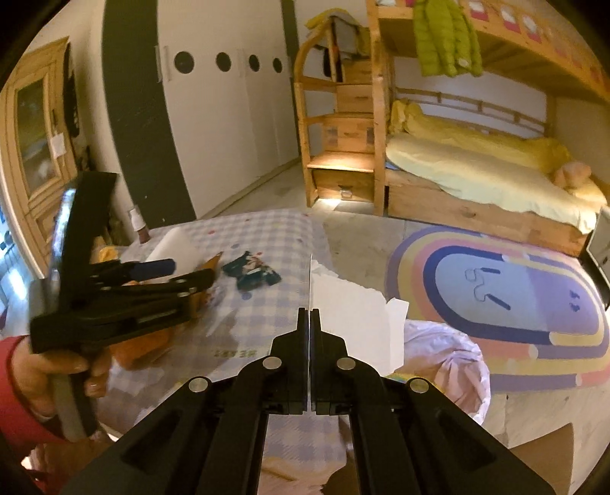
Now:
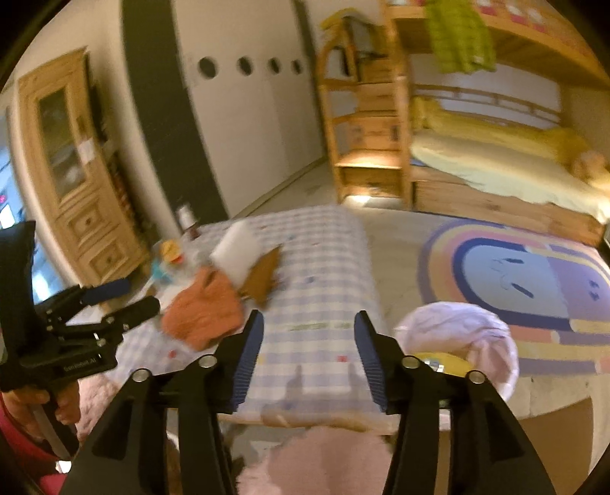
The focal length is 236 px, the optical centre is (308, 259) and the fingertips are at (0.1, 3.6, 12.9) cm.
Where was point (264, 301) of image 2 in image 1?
[194, 319]
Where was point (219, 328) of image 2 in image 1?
[145, 347]
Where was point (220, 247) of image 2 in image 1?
[152, 255]
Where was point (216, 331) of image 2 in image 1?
[142, 350]
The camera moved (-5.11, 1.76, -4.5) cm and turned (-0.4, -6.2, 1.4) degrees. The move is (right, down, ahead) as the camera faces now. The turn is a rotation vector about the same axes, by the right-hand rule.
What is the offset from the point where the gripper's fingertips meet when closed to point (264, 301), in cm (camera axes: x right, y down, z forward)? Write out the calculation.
In image 1: (194, 319)
Lens distortion: too large to triangulate
Estimated depth ≈ 31.3 cm
Right of the camera ≈ -6.0 cm
Down from the camera ≈ 5.8 cm
From the fingertips = (right, down, depth) − fingertips = (-6.0, 5.8, 31.3) − (0.1, 3.6, 12.9) = (-6.1, 2.2, 18.4) cm
Between the fingers? no
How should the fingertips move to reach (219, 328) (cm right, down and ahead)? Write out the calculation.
In image 1: (145, 347)
Lens distortion: too large to triangulate
Estimated depth ≈ 26.1 cm
Right of the camera ≈ -10.7 cm
Down from the camera ≈ 8.3 cm
From the fingertips = (right, down, depth) − fingertips = (-10.7, 8.3, 26.1) − (0.1, 3.6, 12.9) = (-10.8, 4.7, 13.2) cm
Between the fingers? no
